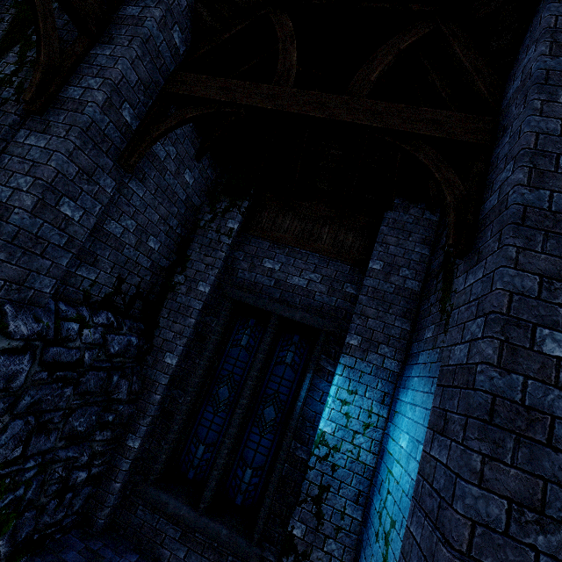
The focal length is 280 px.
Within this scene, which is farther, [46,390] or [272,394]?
[272,394]

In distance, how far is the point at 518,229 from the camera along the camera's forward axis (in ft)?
7.11

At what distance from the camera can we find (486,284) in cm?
225

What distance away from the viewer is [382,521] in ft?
12.0

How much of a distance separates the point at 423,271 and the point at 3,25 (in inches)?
328

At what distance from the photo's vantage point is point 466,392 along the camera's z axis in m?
2.03

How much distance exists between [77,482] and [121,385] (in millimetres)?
1490

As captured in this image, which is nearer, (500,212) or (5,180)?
(500,212)

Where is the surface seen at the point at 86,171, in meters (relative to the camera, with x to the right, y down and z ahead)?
(-2.39, -1.34, 3.45)

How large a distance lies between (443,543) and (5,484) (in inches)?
183

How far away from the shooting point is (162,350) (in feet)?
17.6

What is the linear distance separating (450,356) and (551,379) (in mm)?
718

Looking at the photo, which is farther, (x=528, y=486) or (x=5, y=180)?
(x=5, y=180)

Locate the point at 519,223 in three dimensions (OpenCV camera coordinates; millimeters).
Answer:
(1851, -447, 2182)

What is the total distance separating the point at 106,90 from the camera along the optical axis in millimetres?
3387

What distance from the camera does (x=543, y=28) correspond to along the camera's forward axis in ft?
9.05

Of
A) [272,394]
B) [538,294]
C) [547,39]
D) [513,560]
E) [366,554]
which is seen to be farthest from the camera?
[272,394]

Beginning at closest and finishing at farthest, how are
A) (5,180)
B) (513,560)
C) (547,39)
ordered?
1. (513,560)
2. (547,39)
3. (5,180)

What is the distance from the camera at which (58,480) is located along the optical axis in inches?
164

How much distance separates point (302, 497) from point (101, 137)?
5.80 metres

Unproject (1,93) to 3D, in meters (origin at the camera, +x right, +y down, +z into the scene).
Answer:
(-3.60, -2.42, 3.62)

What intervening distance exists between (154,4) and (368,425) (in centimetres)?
682

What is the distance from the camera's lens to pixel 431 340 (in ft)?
13.1
